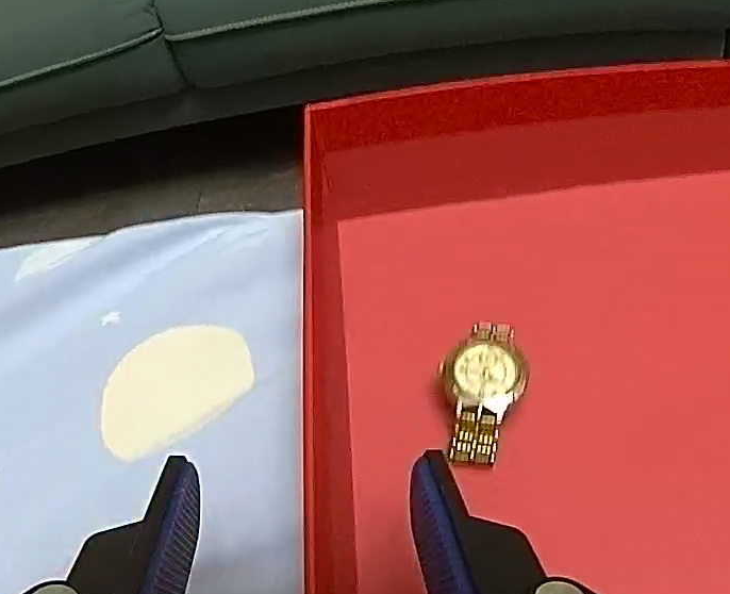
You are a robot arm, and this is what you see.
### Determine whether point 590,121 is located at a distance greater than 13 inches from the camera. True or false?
false

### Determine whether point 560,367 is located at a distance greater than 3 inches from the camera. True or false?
true

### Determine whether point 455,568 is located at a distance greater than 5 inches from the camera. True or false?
false

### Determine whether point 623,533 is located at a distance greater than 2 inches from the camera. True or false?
true

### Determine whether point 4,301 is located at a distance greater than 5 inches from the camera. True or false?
true

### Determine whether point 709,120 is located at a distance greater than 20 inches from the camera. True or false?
false

